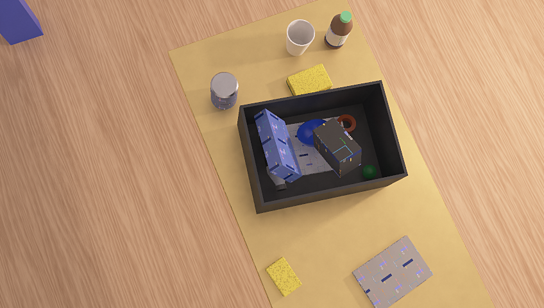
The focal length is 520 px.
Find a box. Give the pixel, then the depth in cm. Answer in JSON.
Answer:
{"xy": [277, 146], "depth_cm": 127.5}

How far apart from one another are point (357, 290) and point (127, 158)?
1.195m

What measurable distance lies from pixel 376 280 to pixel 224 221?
906 millimetres

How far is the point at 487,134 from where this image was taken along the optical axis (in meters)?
2.384

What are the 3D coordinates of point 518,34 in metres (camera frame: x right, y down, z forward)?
(1.186, -0.577, 2.518)

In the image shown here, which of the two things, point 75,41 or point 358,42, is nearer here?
point 358,42

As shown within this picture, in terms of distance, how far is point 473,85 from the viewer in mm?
2432

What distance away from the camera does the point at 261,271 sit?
1395 millimetres

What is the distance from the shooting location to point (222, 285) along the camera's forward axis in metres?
2.115

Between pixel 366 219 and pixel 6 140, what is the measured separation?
5.070 feet

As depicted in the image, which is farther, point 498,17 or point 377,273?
point 498,17

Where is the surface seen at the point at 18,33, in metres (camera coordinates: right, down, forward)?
(-1.058, -0.504, 2.179)

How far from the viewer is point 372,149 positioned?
1.500 metres

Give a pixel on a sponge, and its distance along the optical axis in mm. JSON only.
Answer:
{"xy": [309, 81], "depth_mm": 1499}

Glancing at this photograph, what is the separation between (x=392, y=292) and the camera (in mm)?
1403

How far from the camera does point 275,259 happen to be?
140.6 centimetres

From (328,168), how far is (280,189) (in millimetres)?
162

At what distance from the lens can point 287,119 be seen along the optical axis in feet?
4.904

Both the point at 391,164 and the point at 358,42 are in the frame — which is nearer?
the point at 391,164
